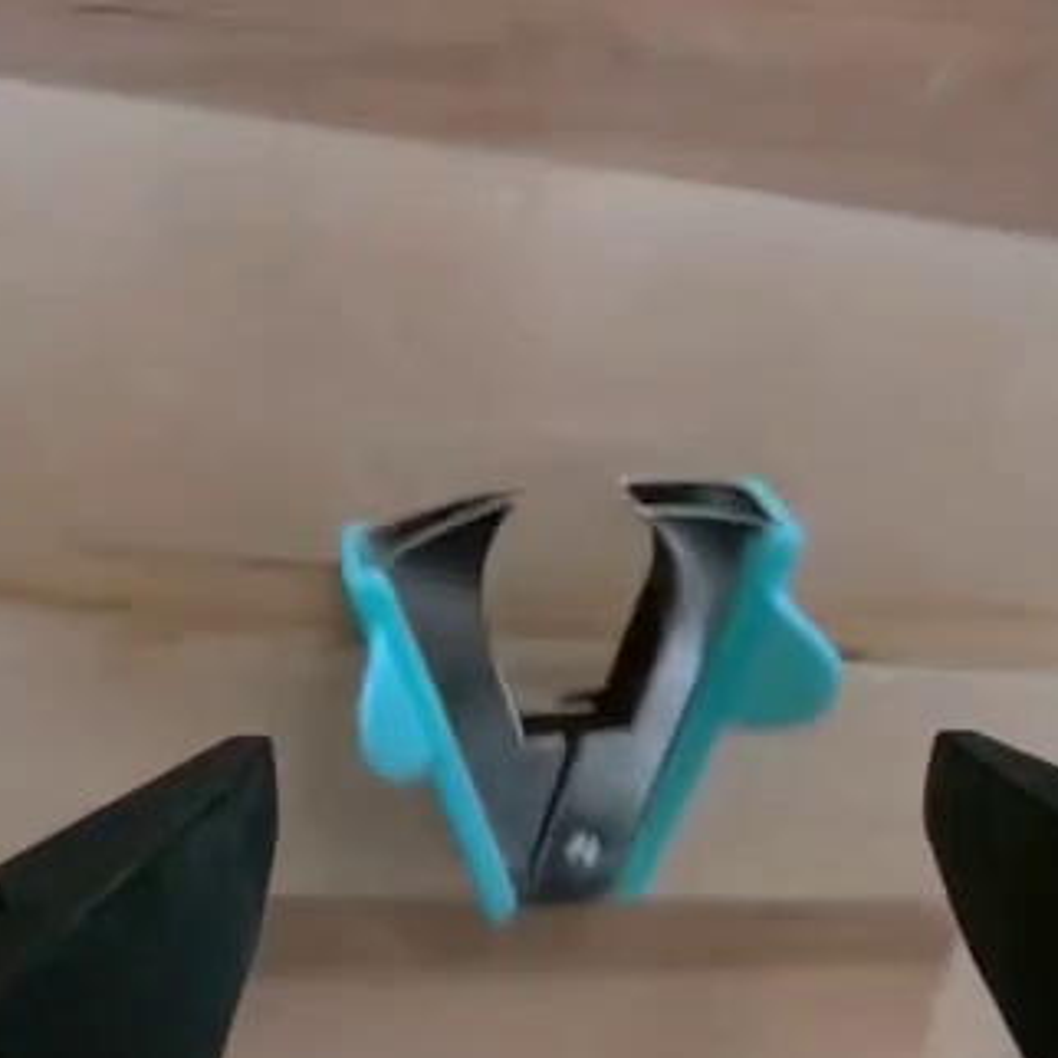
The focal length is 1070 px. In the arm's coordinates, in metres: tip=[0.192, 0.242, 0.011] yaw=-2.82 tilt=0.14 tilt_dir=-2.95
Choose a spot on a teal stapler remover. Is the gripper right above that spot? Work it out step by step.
Teal stapler remover: pixel (560, 783)
Going straight down, the gripper lands at: (587, 695)
Offset right in the picture ≈ -0.003 m
Offset up in the picture ≈ -0.010 m
Picture right, in the arm's axes = (cos(yaw), sin(yaw)) = (cos(-2.82), sin(-2.82)) = (-0.949, -0.316)
Picture up, in the arm's axes = (-sin(yaw), cos(yaw)) = (0.316, -0.949)
Move = offset right × picture right + offset up × picture up = -0.003 × (-0.949, -0.316) + (-0.010) × (0.316, -0.949) = (0.000, 0.010) m
New position = tip + move = (0.192, 0.242) + (0.000, 0.010) = (0.192, 0.252) m
Distance to move = √(0.000² + 0.010²) = 0.010 m
Lined up (within 0.02 m)? 0.010 < 0.02, so yes
